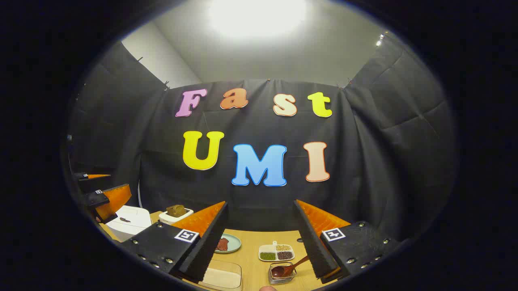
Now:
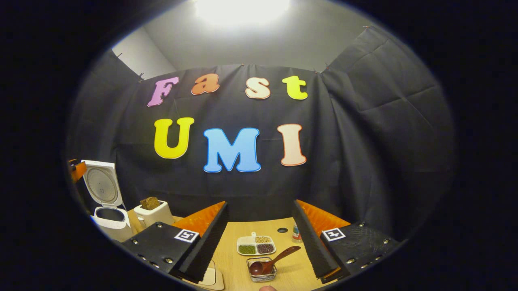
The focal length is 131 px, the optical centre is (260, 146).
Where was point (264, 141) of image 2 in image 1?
[291, 158]
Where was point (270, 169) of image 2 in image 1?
[295, 184]
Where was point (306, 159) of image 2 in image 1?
[329, 176]
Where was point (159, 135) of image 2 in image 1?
[188, 147]
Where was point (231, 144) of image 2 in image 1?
[260, 159]
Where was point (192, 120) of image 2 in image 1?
[221, 134]
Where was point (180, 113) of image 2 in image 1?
[209, 126]
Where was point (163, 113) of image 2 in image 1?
[192, 125]
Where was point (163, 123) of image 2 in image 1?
[192, 135]
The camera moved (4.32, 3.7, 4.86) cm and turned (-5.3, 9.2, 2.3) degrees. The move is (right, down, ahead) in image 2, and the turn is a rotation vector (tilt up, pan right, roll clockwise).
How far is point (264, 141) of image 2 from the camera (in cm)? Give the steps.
Same point in image 1: (291, 158)
Lens distortion: small
With the camera's turn undone = (291, 158) rotated by (5.3, -9.2, -2.3) degrees = (270, 145)
Shift in x = 270 - 264 = 6 px, too small to triangulate
Depth by eye ~ 80.5 cm
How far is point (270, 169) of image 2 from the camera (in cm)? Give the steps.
Same point in image 1: (295, 184)
Lens distortion: too large to triangulate
Depth by eye ~ 77.1 cm
